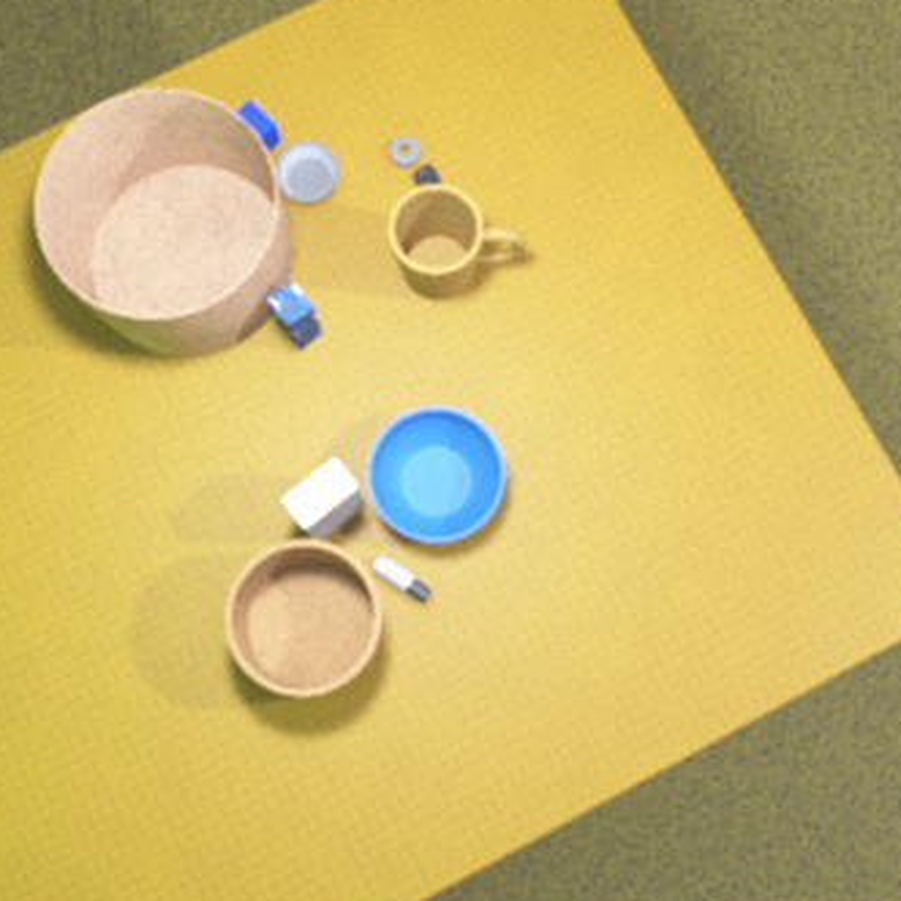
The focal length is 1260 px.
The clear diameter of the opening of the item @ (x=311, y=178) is 47 mm.
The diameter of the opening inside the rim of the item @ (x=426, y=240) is 67 mm.
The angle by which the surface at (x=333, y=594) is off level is 0 deg.
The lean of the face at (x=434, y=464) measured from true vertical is 89 deg.
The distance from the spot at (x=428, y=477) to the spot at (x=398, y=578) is 89 mm.
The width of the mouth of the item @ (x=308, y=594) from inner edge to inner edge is 111 mm.
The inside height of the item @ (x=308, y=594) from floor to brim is 62 mm.
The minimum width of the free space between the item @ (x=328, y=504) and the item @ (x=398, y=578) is 43 mm.
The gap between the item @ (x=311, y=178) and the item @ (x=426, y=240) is 78 mm.
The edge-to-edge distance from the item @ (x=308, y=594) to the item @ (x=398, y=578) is 9 mm.
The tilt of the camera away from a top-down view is 12 deg.
